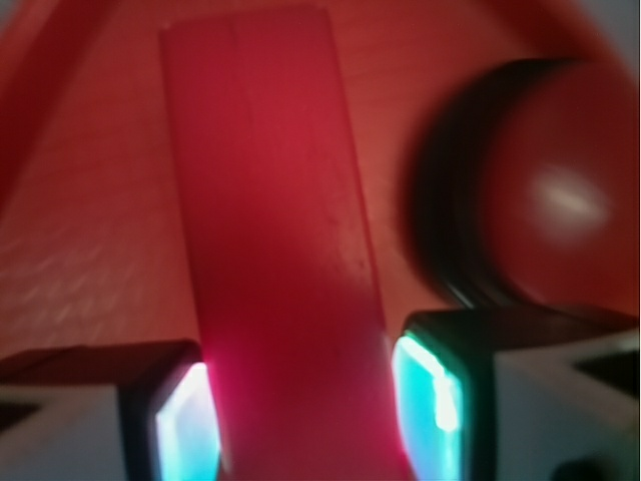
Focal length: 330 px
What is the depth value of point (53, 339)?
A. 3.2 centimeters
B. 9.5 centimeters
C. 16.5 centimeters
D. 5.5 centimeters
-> B
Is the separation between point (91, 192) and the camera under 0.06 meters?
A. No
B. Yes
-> A
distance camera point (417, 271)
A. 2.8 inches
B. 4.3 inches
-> B
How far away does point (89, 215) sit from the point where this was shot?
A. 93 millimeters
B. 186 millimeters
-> A
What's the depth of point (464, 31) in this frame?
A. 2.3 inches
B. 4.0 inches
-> B
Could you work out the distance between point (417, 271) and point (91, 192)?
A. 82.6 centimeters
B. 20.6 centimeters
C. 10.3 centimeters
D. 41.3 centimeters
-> C
